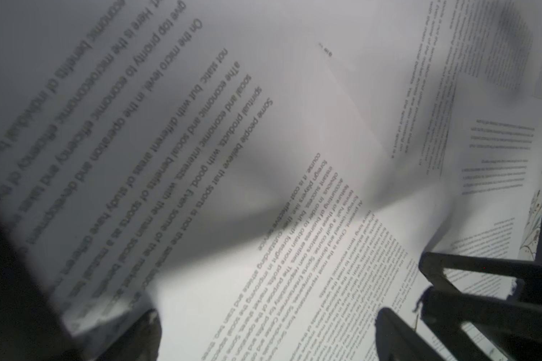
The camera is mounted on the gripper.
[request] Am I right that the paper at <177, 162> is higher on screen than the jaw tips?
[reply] Yes.
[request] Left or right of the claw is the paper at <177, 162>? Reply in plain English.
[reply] left
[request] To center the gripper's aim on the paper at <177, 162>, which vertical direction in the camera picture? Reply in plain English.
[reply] Move the hand up.
